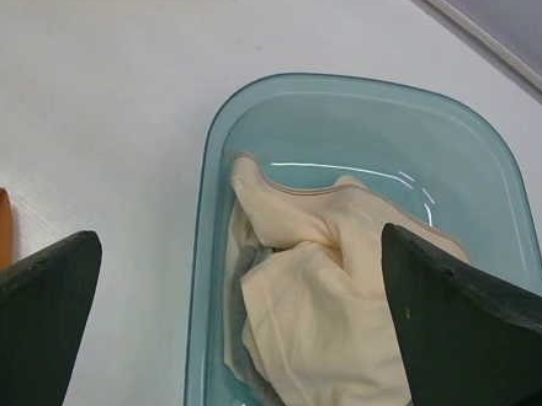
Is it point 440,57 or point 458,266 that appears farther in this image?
point 440,57

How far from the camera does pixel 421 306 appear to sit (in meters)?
0.114

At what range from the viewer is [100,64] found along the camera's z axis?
410 millimetres

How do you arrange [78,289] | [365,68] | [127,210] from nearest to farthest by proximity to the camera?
[78,289] → [127,210] → [365,68]

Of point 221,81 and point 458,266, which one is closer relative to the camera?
point 458,266

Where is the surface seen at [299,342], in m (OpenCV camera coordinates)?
(0.018, 0.086, 0.307)

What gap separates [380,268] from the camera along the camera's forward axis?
0.322 metres

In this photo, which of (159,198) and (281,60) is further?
(281,60)

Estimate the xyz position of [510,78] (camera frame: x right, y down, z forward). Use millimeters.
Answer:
(277, -145, 562)

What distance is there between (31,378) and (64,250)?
3.1 centimetres

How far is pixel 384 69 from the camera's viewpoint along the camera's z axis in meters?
0.507

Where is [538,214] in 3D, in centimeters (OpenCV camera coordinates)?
(27.3, 1.2, 50.2)

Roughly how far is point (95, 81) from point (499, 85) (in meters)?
0.436

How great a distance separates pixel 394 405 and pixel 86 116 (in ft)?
1.022

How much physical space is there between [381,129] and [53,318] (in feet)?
1.098

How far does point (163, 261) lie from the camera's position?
0.371m

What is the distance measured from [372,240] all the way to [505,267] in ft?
0.408

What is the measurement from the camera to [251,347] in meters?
0.319

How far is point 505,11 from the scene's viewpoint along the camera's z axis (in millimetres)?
557

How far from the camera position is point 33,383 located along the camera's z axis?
0.350 feet

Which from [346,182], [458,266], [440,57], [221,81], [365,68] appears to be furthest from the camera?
[440,57]

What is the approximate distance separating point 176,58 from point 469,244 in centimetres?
30.1

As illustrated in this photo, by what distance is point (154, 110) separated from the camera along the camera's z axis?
0.411 m
